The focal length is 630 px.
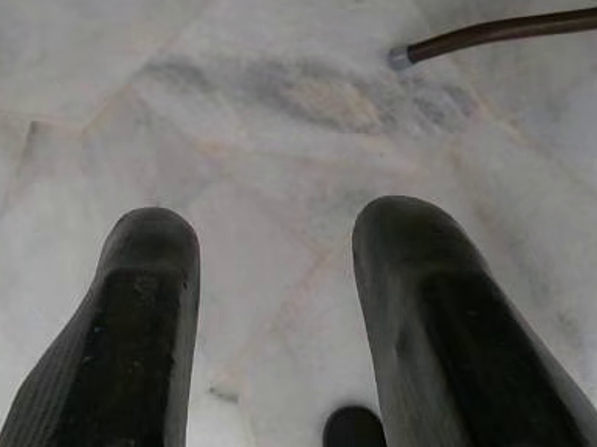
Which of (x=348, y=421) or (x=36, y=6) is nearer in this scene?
(x=348, y=421)

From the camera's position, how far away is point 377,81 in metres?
0.749

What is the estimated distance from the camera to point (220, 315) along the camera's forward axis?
0.692 m

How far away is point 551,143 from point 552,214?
83mm

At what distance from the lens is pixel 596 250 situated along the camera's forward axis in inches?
28.19

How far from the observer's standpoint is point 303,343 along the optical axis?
2.254 feet

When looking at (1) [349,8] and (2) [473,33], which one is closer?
(2) [473,33]

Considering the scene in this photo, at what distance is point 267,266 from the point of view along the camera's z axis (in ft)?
2.310

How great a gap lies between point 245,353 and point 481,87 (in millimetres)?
409

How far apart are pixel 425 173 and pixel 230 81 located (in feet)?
0.834

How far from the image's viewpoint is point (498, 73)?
75.4cm

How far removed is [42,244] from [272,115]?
31.0cm

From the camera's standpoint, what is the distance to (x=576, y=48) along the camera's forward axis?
2.513 feet

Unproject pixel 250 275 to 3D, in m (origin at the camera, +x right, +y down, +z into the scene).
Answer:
(-0.056, 0.058, 0.702)

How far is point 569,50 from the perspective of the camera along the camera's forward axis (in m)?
0.765

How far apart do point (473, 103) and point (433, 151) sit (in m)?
0.076

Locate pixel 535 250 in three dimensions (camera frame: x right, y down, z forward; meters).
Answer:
(0.258, 0.029, 0.715)

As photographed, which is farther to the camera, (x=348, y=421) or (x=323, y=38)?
(x=323, y=38)

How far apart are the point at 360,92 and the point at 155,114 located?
0.807ft

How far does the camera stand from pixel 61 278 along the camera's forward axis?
70.1 cm

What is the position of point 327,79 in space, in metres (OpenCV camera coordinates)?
(0.033, -0.172, 0.749)
